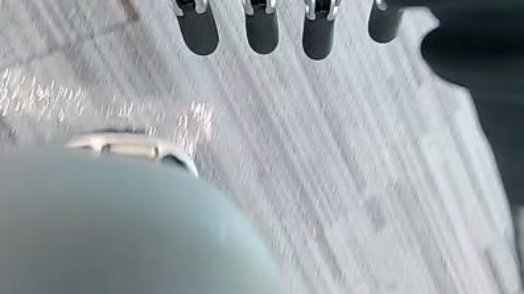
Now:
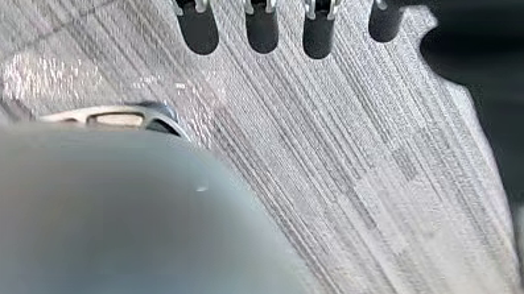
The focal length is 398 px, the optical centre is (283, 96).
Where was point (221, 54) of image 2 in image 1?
[210, 91]
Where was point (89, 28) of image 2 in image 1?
[85, 52]
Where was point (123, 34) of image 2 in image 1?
[118, 62]
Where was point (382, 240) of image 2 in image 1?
[346, 288]
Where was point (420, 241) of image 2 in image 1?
[382, 292]
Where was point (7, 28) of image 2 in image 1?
[1, 43]
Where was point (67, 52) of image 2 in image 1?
[59, 72]
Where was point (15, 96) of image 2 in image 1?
out of view
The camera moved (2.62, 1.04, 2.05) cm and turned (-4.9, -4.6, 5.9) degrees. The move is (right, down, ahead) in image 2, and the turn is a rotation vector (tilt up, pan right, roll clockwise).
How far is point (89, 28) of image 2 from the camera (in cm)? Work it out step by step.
In image 1: (85, 52)
Lens distortion: small
Without the rotation = (85, 52) rotated by (4.9, 4.6, -5.9) degrees = (116, 38)
Shift in x = 116 - 89 = 27 px
Pixels from centre = 116 - 283 = -167 px
Depth = (focal length · move right - pixels from centre · move ahead) / shift = (398 · 2.62 - (-167) · 2.05) / 27 = (1042.76 - (-342.35)) / 27 = 1385.11 / 27 = 51.3 cm
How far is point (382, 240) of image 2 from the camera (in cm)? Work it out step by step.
In image 1: (346, 288)
Lens distortion: small
Without the rotation = (346, 288) rotated by (4.9, 4.6, -5.9) degrees = (394, 242)
Shift in x = 394 - 382 = 12 px
Pixels from centre = 394 - 283 = 111 px
Depth = (focal length · move right - pixels from centre · move ahead) / shift = (398 · 2.62 - 111 · 2.05) / 12 = (1042.76 - 227.55) / 12 = 815.21 / 12 = 67.9 cm
